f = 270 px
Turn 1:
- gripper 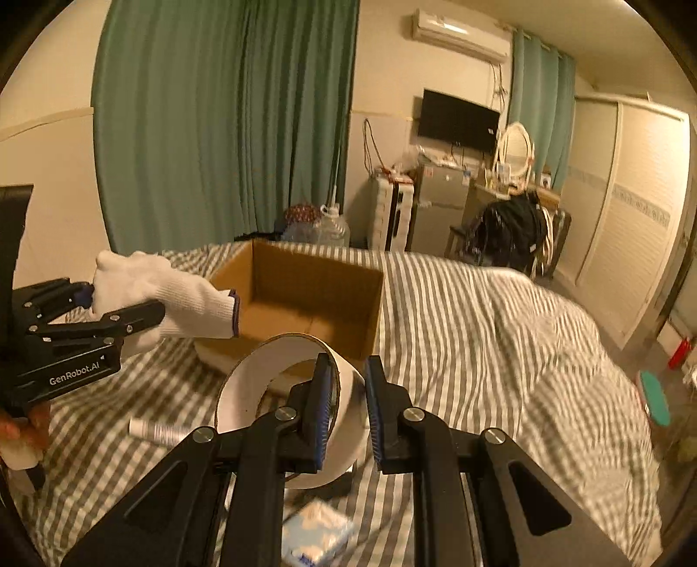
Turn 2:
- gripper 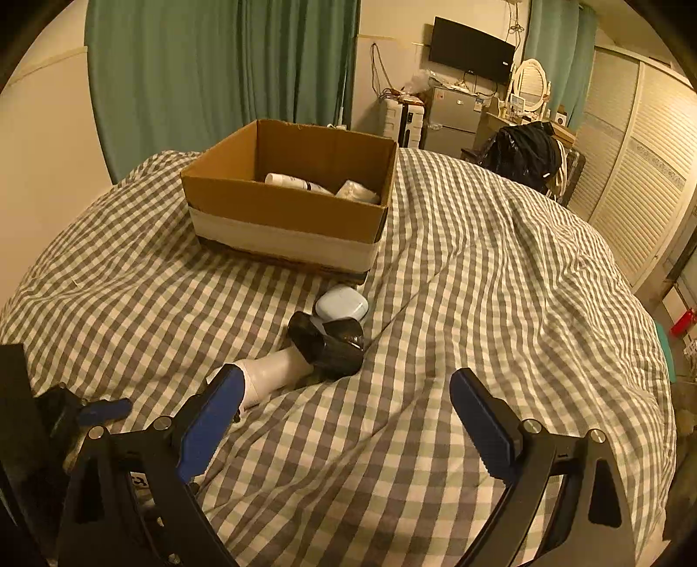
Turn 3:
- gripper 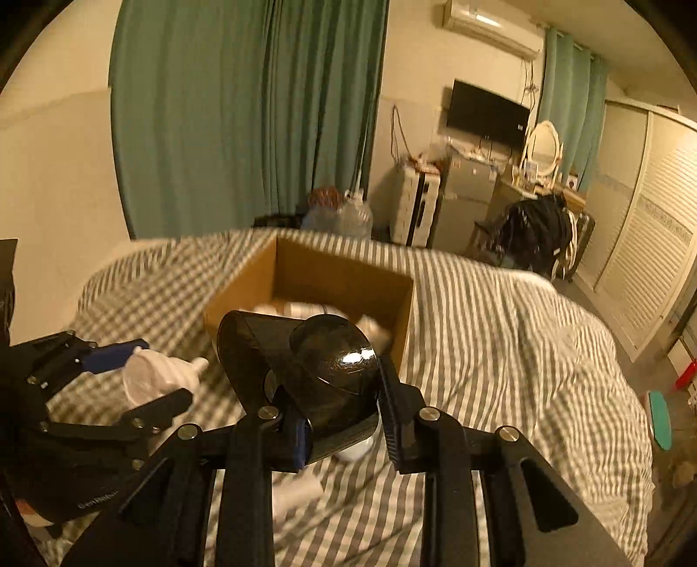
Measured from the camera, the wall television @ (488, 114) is 1.583 m away.
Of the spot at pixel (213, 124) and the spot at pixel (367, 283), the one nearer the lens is the spot at pixel (367, 283).
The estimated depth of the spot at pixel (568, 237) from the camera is 1.016 m.
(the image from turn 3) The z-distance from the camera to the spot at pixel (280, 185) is 2.157 m.
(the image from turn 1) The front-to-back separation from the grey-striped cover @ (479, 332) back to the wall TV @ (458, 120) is 1.312 m.
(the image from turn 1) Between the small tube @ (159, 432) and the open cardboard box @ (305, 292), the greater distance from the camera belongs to the open cardboard box.
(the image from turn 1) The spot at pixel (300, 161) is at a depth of 2.089 m.
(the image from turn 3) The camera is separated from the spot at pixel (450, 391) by 0.342 m.
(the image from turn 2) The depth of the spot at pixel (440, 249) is 0.337 m.
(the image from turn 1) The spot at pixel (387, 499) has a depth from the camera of 0.211 m.
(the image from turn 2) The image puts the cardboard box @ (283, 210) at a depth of 0.232 m.
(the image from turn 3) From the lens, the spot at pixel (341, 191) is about 2.264 m away.
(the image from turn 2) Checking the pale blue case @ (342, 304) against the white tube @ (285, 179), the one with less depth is the pale blue case.
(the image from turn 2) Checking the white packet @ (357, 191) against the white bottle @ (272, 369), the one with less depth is the white bottle.
